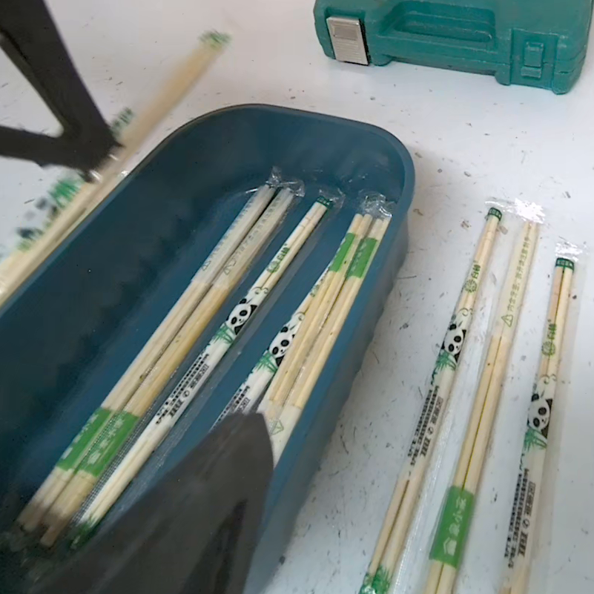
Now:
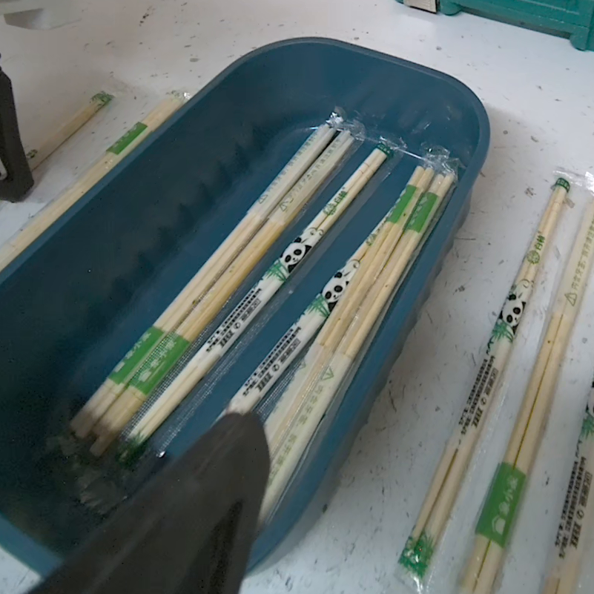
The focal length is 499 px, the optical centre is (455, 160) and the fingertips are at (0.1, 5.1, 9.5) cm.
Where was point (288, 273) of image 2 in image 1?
[235, 334]
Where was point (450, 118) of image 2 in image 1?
[379, 165]
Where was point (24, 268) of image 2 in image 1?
out of view
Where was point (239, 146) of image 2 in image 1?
[179, 218]
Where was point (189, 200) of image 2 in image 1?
[130, 277]
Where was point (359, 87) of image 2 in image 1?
[295, 146]
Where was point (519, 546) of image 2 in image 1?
[471, 564]
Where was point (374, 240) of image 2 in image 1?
[317, 291]
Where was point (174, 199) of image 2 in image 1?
[115, 278]
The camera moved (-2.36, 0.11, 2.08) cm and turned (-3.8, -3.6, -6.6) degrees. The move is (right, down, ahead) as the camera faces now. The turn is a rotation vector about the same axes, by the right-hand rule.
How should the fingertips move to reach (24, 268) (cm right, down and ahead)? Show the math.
In image 1: out of view, so can't triangulate
Estimated depth ~ 22.0 cm
Right of the camera ~ -19.1 cm
Down from the camera ~ 4.5 cm
Offset = (right, down, depth) - fingertips = (-19.1, 4.5, 22.0) - (0.1, 5.1, 9.5) = (-19.2, -0.6, 12.5) cm
Is that point where the fingertips would close? no
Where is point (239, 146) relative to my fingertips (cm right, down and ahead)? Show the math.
In image 1: (179, 218)
Lens distortion: small
Without the rotation = (179, 218) rotated by (3.8, 3.6, 6.6) degrees = (217, 154)
Parallax in x = 217 - 239 = -22 px
Pixels from centre = 217 - 455 = -238 px
Depth = (focal length * move right - pixels from centre * move ahead) / parallax = (499 * (-2.36) - (-238) * 2.08) / (-22) = (-1177.64 - (-495.04)) / (-22) = -682.6 / (-22) = 31.0 cm
Right of the camera = (x - centre x) * depth / focal length = (239 - 455) * 31.0 / 499 = -13.4 cm
Down from the camera = (y - centre y) * depth / focal length = (146 - 160) * 31.0 / 499 = -0.9 cm
Offset = (right, down, depth) - fingertips = (-13.4, -0.9, 31.0) - (0.1, 5.1, 9.5) = (-13.5, -6.0, 21.5) cm
Is that point where the fingertips would close? no
